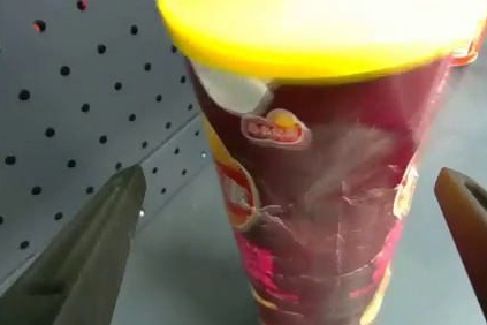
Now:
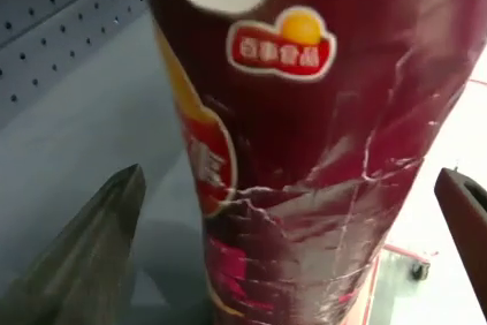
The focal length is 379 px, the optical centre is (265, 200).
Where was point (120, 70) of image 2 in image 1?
hidden
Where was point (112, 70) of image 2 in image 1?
hidden
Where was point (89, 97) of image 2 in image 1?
hidden
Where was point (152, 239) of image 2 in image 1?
hidden
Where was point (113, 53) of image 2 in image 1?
hidden
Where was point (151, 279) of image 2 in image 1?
out of view
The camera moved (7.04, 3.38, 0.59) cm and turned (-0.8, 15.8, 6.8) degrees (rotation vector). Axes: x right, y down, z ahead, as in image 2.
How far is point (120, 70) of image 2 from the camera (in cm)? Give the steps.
In image 1: hidden, so can't triangulate
Depth by eye ≈ 37.6 cm
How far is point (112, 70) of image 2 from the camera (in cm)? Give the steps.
In image 1: hidden, so can't triangulate
Depth by eye ≈ 37.5 cm
